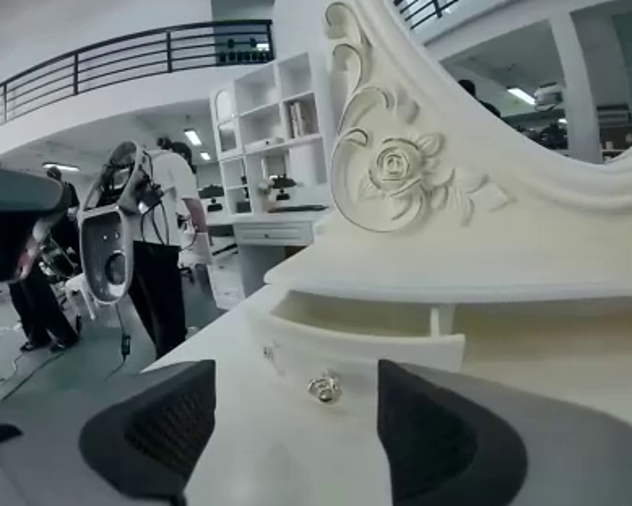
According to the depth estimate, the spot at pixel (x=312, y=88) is 148.7 centimeters from the camera.
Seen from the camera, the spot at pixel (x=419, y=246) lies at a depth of 29.3 centimeters.
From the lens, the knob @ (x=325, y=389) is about 16.4 centimeters away.
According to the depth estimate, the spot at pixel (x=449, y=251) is 28.1 centimeters from the camera.
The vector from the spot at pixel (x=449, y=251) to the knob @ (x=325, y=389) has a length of 21.6 centimeters.
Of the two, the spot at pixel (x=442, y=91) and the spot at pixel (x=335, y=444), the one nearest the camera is the spot at pixel (x=335, y=444).
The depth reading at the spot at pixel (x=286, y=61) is 147.5 centimeters.
